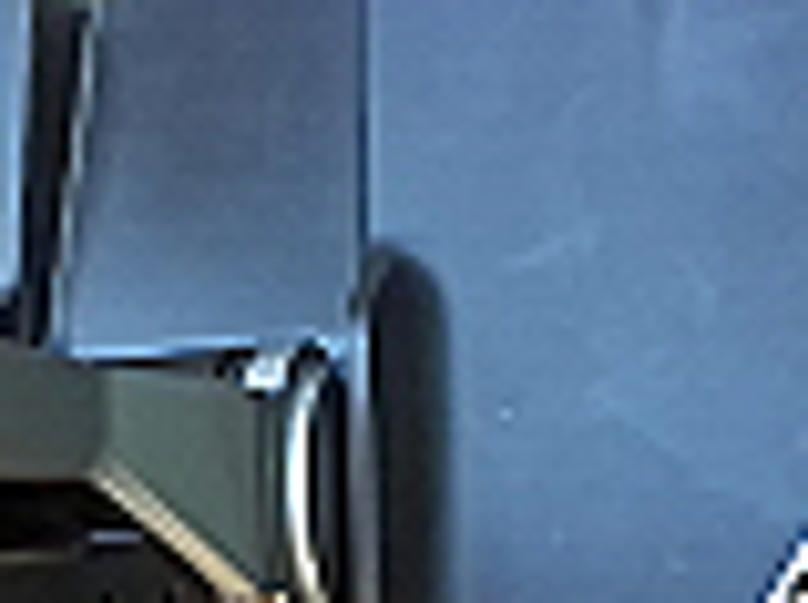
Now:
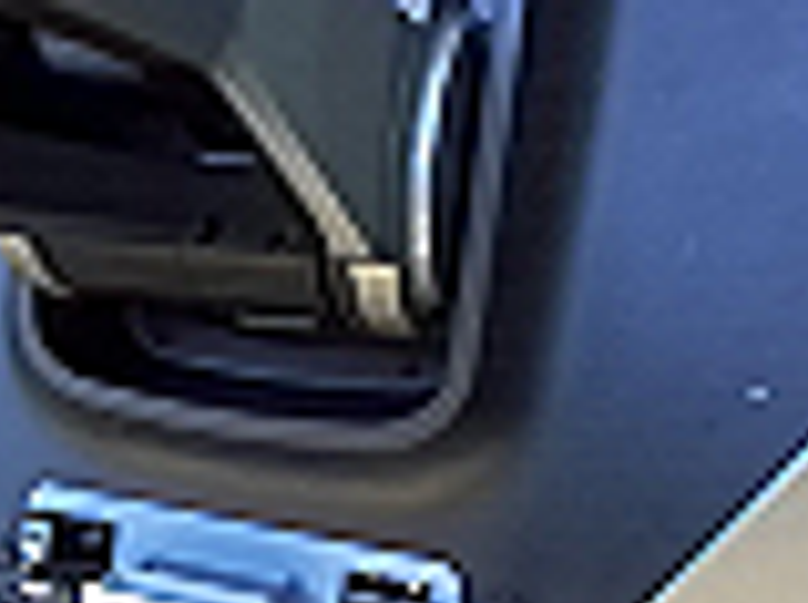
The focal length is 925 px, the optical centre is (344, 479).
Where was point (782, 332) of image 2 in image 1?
[654, 601]
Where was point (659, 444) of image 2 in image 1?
out of view
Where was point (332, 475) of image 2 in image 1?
out of view
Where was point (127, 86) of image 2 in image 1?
[18, 493]
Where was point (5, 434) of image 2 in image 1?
out of view
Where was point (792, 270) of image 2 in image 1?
[650, 545]
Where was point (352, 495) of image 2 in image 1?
out of view
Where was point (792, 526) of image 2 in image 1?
out of view
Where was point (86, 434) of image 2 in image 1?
out of view
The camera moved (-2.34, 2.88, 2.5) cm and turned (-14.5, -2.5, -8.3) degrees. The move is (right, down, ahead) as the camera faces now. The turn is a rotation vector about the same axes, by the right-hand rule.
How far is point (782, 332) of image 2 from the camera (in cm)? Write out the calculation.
In image 1: (654, 601)
Lens distortion: small
With the camera's turn undone = (654, 601) rotated by (14.5, 2.5, 8.3) degrees = (693, 413)
Shift in x = 693 − 782 = -89 px
Pixels from centre = 693 − 344 = 349 px
Depth = (focal length × move right − pixels from centre × move ahead) ÷ shift = (925 × (-2.34) − 349 × 2.5) ÷ (-89) = (-2164.5 − 872.5) ÷ (-89) = -3037 ÷ (-89) = 34.1 cm
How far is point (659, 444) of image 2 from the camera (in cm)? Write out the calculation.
In image 1: out of view, so can't triangulate
Estimated depth ≈ 35.9 cm
